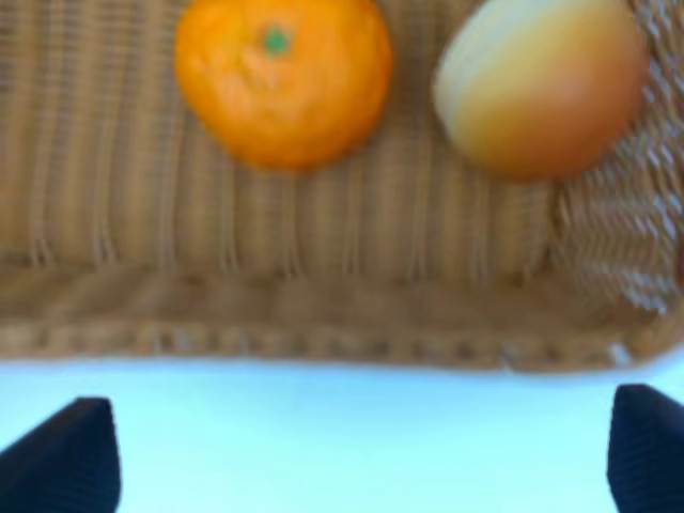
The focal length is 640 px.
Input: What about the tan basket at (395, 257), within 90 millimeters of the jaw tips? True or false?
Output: false
